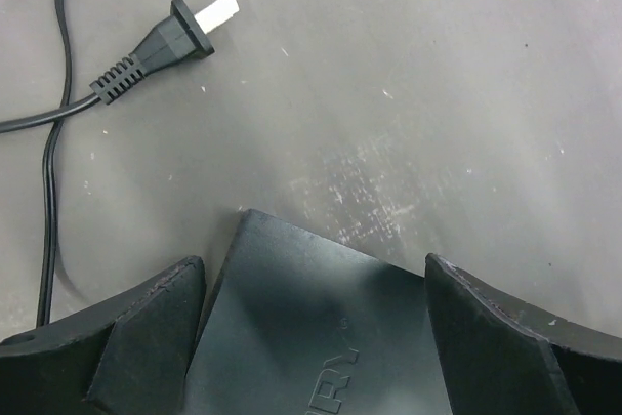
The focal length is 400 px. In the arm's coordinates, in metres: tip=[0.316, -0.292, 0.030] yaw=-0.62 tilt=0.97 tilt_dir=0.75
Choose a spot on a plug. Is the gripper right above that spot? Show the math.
Plug: at (177, 39)
Spot straight below the gripper: (314, 266)
Error right in the picture ≈ -0.049 m
Error up in the picture ≈ 0.076 m
Picture right, in the arm's axes = (cos(yaw), sin(yaw)) = (cos(-0.62), sin(-0.62)) = (0.814, -0.581)
Picture up, in the arm's axes = (-sin(yaw), cos(yaw)) = (0.581, 0.814)
Move = error right × picture right + error up × picture up = -0.049 × (0.814, -0.581) + 0.076 × (0.581, 0.814) = (0.004, 0.090) m
New position = tip + move = (0.316, -0.292) + (0.004, 0.090) = (0.320, -0.202) m
Length of the move = √(0.004² + 0.090²) = 0.090 m
Lined up (within 0.02 m)? 0.090 ≥ 0.02, so no
